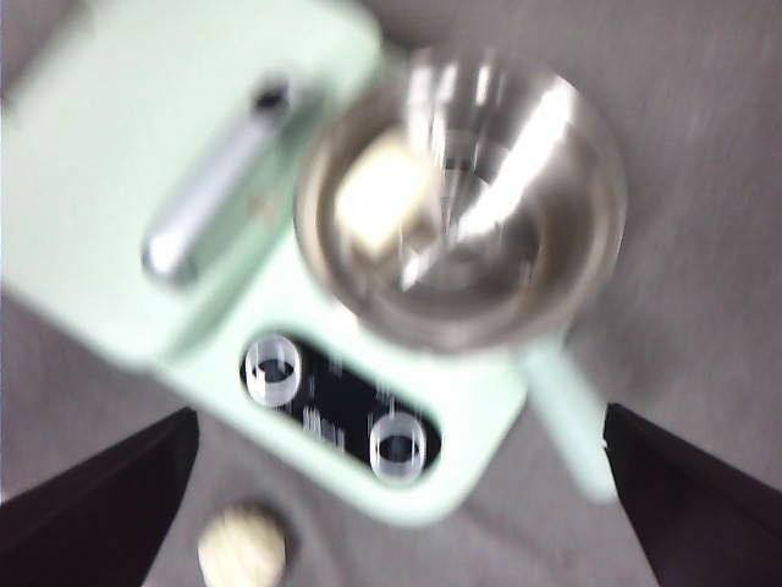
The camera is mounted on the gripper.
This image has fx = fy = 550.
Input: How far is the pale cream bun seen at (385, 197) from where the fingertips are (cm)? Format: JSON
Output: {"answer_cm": 17.3}
